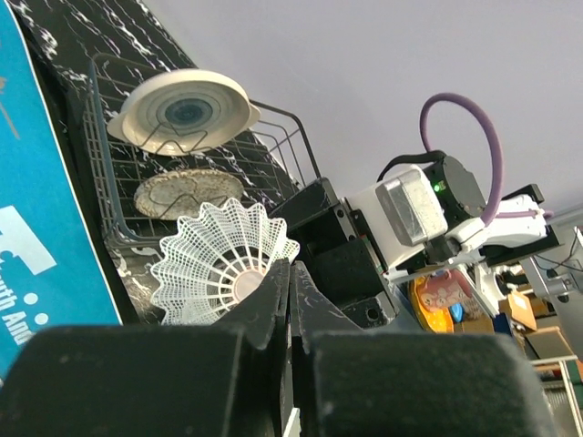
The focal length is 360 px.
### Please report the distance between the lens and the surface at (x=213, y=286). Give it in centimetres.
About 15.6cm.

### In this image, is the surface at (x=210, y=67) over 40cm away from the camera? Yes or no?
Yes.

### Which is farther from the spot the photo was taken from, the surface at (x=287, y=296) or the surface at (x=419, y=373)?
The surface at (x=287, y=296).

### How do the surface at (x=485, y=407) and the surface at (x=545, y=136) compare, which is closer to the camera?
The surface at (x=485, y=407).

### Can you tell how far the surface at (x=137, y=234) is from the camera? Give it in centimetres.
About 49.9cm.

### How much distance lies between the surface at (x=419, y=373) and the surface at (x=210, y=67), point to point? Give it in centimetres.
About 84.6cm.

### If I drew a straight line from the surface at (x=137, y=234) to the surface at (x=485, y=407), how long would it be? Give it in centimetres.
About 52.5cm.

### Now find how far the surface at (x=213, y=286) is from the surface at (x=545, y=136). Give it in centimetres.
About 72.4cm.

